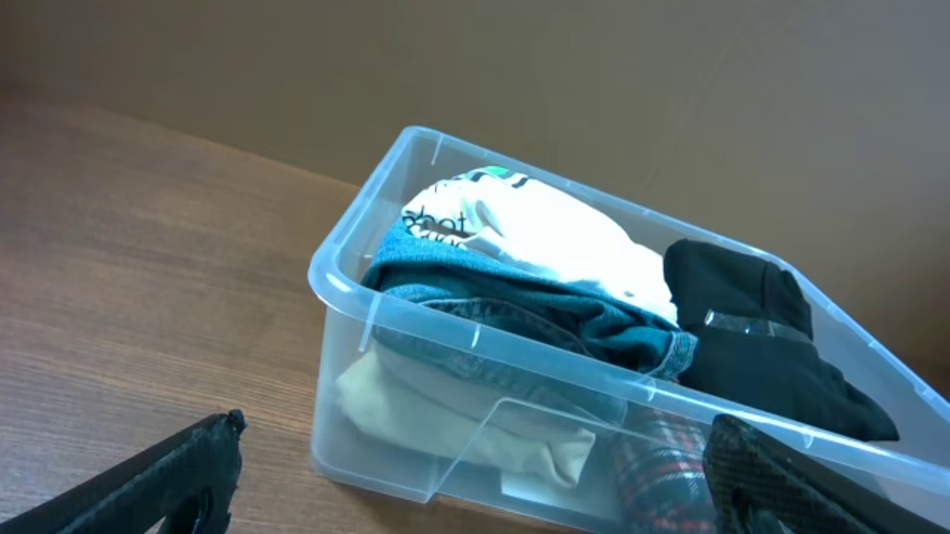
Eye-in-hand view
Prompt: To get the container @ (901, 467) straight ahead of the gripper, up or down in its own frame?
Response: down

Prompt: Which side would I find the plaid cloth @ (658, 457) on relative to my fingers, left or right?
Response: right

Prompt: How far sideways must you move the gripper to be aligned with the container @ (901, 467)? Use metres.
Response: right: 0.20

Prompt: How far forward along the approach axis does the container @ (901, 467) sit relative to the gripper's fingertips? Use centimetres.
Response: 9

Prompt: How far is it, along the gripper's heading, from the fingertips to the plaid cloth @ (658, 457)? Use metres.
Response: 0.11

